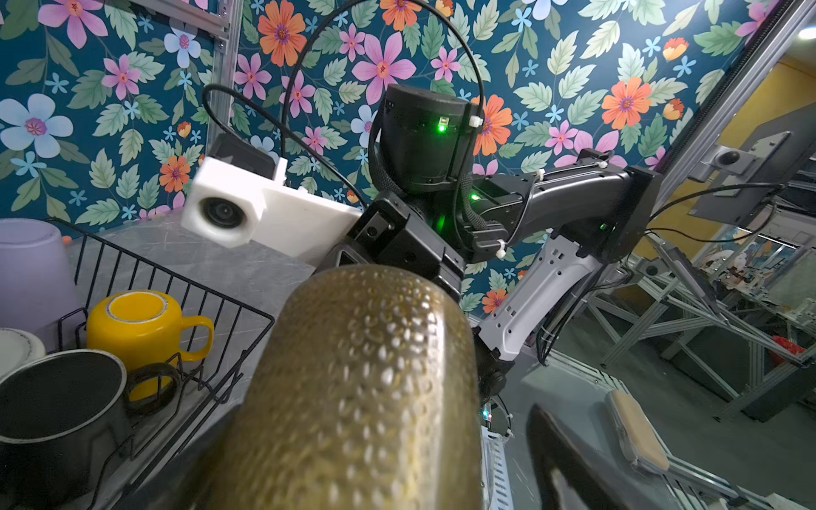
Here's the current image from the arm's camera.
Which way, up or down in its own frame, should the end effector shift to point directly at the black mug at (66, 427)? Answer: down
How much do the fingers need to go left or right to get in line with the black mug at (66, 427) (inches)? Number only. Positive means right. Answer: -9.7
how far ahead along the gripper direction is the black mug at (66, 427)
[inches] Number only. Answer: 3.2
